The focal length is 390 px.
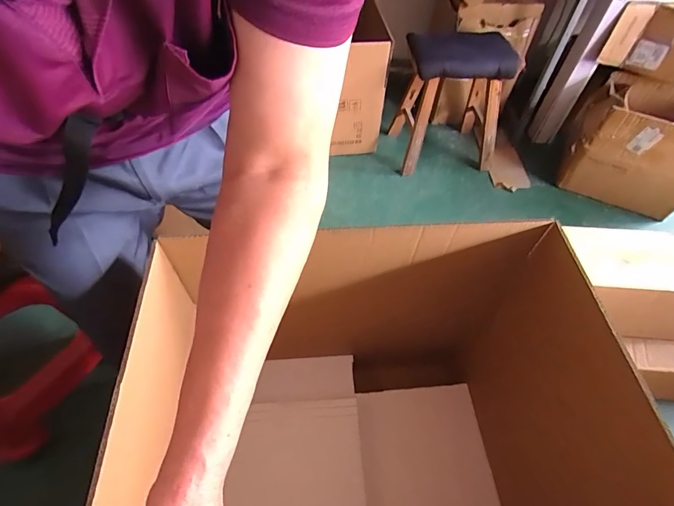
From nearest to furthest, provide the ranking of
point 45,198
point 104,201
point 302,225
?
point 302,225, point 45,198, point 104,201

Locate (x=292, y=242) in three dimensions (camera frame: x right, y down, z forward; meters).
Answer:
(-0.034, -0.008, 0.292)

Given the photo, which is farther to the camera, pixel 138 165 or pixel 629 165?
pixel 629 165

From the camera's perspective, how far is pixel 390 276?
2.994ft

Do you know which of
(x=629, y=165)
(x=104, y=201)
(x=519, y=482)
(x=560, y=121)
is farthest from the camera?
(x=560, y=121)

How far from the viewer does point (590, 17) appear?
1.21 m

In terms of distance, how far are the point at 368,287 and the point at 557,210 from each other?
2.371ft

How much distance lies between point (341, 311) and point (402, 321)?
15.6 centimetres

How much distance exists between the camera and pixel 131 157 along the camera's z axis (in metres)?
0.44

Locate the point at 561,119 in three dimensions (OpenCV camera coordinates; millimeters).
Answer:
(801, -478, 1388)

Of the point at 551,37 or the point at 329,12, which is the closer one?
the point at 329,12

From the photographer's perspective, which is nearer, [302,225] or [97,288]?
[302,225]

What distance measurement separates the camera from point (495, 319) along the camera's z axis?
2.424ft

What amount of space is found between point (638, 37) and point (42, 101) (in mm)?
1517

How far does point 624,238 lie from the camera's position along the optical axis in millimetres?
832

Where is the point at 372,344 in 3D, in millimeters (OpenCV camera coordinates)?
(84, 216, 917)

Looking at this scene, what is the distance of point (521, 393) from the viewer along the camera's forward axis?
71.7 centimetres

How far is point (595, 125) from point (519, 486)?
1.04m

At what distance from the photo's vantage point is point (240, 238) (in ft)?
0.95

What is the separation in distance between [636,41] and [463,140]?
573mm

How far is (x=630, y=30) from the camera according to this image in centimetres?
116.0

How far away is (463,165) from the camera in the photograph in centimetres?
138.6

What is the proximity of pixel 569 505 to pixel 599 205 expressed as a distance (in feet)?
2.92
